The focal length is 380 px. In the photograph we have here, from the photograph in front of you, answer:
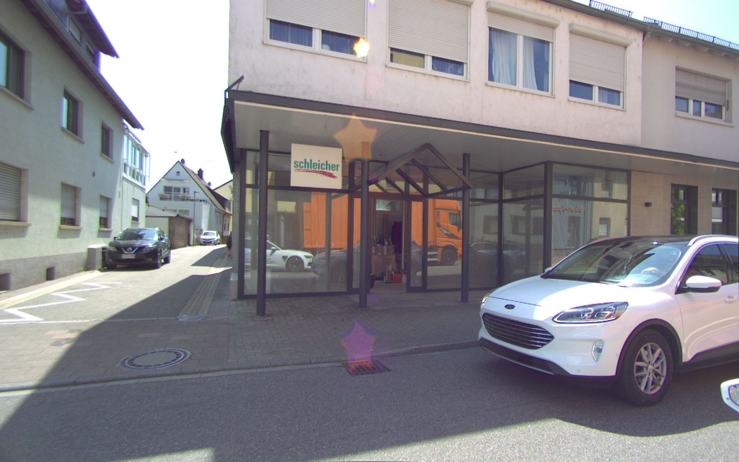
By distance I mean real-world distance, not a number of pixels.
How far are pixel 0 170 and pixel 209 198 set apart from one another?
3973 centimetres

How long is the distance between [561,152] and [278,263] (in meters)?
6.86

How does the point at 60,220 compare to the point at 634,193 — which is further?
the point at 60,220

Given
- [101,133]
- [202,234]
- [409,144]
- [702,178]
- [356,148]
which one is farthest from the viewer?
[202,234]

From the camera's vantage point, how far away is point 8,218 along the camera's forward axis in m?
8.81

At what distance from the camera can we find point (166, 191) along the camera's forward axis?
4161 cm

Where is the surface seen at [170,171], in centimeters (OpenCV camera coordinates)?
(-2446, -720, 4584)

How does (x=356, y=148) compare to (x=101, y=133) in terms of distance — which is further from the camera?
(x=101, y=133)

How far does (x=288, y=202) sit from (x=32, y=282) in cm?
720

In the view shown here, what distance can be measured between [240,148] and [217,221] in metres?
44.8

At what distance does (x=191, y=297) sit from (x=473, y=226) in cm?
759

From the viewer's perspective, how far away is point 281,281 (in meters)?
8.83

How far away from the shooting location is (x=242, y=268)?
8402 millimetres

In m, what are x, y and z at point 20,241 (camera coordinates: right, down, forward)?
(-8.79, 0.18, 9.47)

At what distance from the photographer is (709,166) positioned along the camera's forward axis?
386 inches

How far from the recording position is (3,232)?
876 centimetres

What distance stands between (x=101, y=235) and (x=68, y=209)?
3.13 m

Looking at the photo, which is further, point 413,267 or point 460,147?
point 413,267

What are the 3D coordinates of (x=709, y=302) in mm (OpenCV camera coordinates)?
(3559, 698, 3998)

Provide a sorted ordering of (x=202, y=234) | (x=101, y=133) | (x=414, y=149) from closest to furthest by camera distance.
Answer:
1. (x=414, y=149)
2. (x=101, y=133)
3. (x=202, y=234)

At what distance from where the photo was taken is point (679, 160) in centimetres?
941

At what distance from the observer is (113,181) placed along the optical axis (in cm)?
1715

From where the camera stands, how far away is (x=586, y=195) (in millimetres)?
9592
